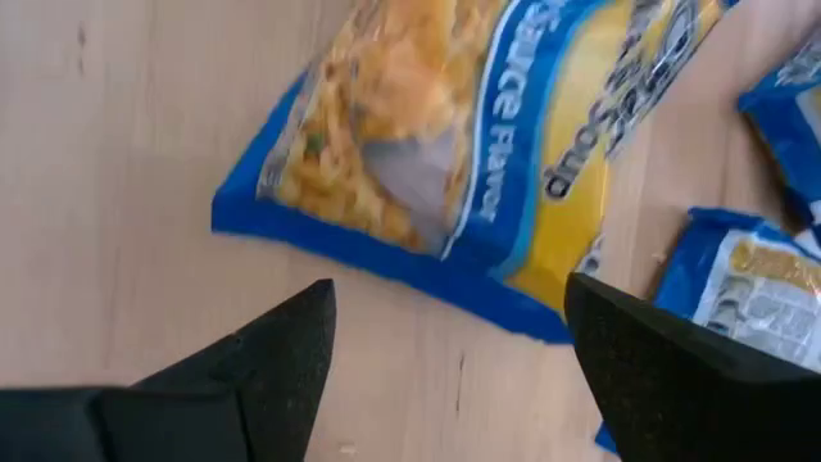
**Seen from the camera, to align the gripper with the blue packet near (x=739, y=288), should I move the gripper right or left?**
right

**The blue-and-yellow noodle packet near (x=779, y=107) gets reached by a sideways scan starting at the image centre if the scan goes which way, left or right?**
right

